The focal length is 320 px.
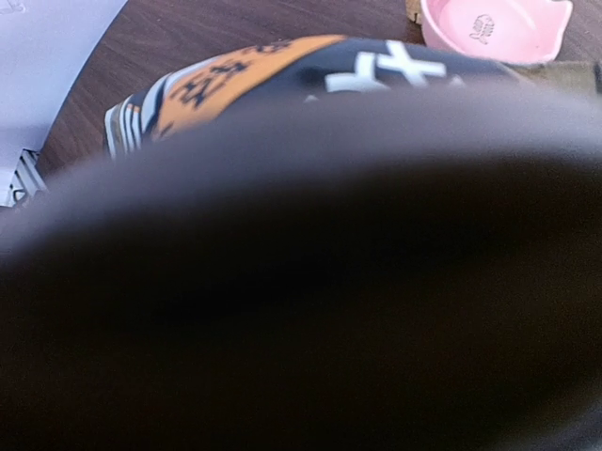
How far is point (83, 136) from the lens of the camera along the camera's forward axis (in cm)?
35.9

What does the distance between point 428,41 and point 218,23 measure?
23.5 centimetres

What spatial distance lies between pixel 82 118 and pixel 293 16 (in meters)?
0.323

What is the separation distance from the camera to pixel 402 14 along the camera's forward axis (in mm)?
263

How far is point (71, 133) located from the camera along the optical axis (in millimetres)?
368

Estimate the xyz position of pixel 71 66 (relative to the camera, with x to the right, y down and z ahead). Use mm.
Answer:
(-383, -258, 382)

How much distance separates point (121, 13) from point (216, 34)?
0.217 m

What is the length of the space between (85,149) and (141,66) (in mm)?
137

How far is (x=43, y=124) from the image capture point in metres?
0.393

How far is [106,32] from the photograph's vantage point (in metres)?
0.366

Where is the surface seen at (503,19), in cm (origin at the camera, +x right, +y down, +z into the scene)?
(18.4, -19.0, 21.4)

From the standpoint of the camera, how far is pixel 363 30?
27.2 cm

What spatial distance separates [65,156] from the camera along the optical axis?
1.207ft

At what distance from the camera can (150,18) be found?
34.2 cm

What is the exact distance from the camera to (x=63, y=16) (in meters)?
0.326

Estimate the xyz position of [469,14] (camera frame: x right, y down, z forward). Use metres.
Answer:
(0.151, -0.192, 0.223)
